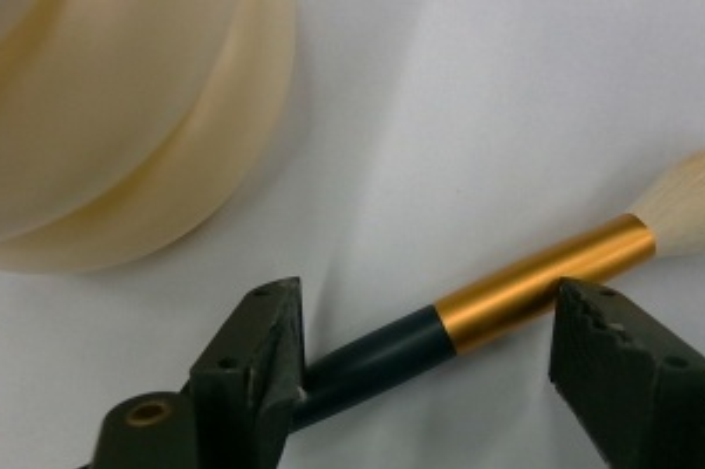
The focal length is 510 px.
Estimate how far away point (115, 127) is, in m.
0.071
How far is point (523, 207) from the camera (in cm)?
11.4
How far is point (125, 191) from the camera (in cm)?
8.7
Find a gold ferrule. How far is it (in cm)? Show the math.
Location: (509, 298)
Edges: (446, 329), (647, 228)
Size in the image = sqrt((647 - 446)^2 + (329 - 228)^2) = 225 px
Real size: about 4.6 cm
Depth = focal length * real size / size in the image = 510 * 4.6 / 225 = 10.4 cm
